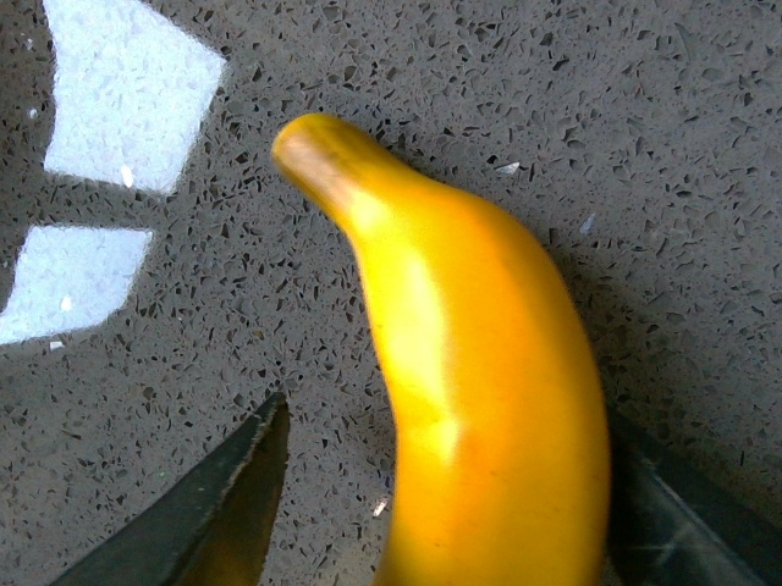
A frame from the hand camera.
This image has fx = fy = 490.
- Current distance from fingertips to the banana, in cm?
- 3.3 cm
